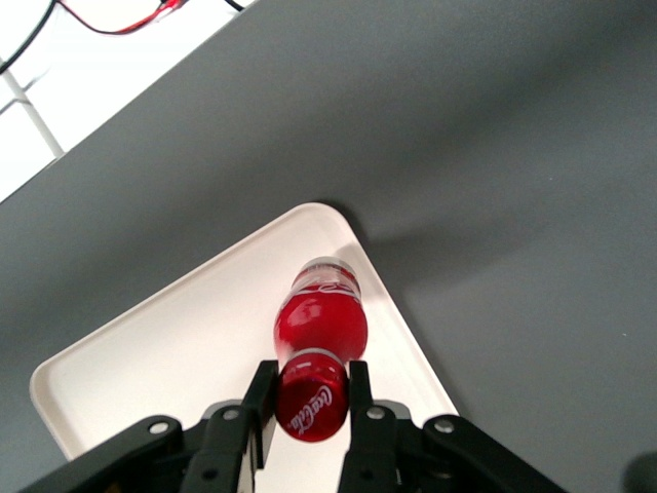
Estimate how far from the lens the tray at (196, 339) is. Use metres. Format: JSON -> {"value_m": 0.363}
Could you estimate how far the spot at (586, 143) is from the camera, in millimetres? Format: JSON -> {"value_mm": 304}
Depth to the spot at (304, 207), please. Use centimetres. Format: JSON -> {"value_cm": 33.6}
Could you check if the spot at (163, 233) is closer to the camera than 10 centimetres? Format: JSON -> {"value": false}
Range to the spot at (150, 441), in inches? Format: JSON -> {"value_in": 3.9}
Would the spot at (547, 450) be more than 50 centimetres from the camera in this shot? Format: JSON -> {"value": false}
